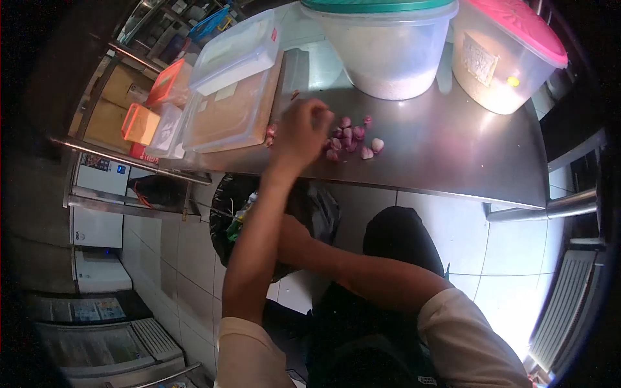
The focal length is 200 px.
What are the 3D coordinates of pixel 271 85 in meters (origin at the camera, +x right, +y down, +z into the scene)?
(-0.098, -0.286, 0.453)

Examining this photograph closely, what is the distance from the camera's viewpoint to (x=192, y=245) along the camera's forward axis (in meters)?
1.037

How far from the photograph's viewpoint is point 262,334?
0.789 ft

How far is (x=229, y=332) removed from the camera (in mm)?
223

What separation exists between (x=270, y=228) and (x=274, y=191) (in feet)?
0.173

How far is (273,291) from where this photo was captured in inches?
30.07

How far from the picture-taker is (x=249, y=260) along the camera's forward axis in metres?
0.269

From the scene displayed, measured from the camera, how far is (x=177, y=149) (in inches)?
22.16

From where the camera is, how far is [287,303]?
762 mm

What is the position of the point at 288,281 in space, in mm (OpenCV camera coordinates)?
(-87, 356, 762)

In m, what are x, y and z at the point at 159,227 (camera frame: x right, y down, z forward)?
(-1.140, 0.246, 1.172)

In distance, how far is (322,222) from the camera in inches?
18.41

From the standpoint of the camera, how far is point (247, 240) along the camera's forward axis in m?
0.272
